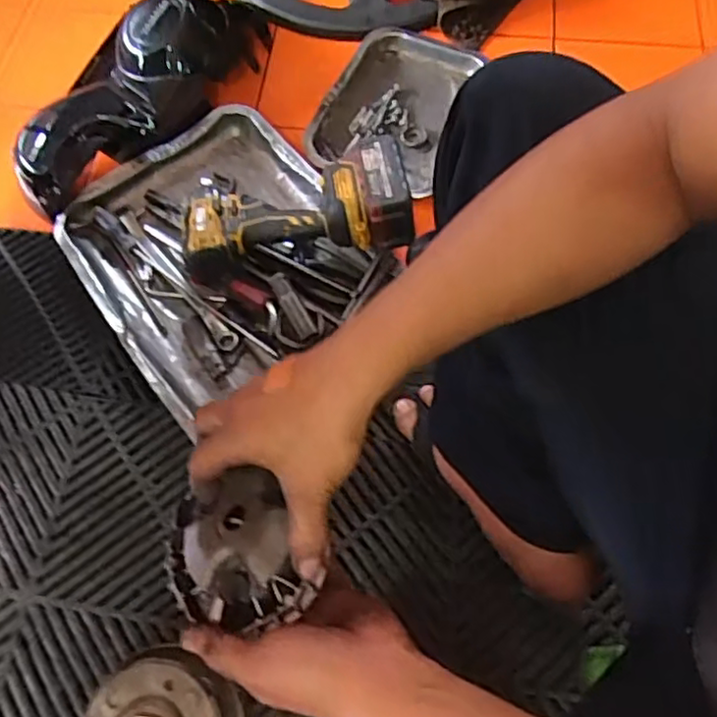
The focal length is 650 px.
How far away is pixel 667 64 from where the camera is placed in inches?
37.69

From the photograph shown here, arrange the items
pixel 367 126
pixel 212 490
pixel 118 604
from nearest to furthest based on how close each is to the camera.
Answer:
pixel 212 490 → pixel 118 604 → pixel 367 126

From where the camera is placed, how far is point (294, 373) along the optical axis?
377mm

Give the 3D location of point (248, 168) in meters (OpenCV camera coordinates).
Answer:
(-0.146, -0.251, 0.826)

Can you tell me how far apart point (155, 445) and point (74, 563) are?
0.445ft

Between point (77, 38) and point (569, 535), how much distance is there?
1056mm

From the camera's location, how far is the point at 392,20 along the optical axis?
886 millimetres

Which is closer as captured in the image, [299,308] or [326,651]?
[326,651]

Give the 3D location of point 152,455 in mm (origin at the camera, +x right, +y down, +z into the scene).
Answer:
(-220, 99, 697)

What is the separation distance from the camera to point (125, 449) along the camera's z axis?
697 mm

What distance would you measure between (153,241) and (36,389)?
21.6 centimetres

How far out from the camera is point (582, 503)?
0.446 m

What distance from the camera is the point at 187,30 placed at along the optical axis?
0.821 meters

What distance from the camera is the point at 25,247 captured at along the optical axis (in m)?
0.785

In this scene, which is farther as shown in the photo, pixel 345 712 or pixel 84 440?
pixel 84 440

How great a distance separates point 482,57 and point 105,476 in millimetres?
714

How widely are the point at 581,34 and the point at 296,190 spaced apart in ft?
1.610

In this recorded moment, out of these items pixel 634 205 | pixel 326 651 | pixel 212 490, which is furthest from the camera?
pixel 212 490

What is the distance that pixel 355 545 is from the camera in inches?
26.46

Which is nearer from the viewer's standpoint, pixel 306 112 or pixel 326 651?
pixel 326 651

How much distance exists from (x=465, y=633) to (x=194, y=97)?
2.240 ft

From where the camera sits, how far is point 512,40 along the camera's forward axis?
2.985 ft

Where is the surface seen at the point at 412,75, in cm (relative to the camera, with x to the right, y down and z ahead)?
(7.3, -39.4, 87.2)
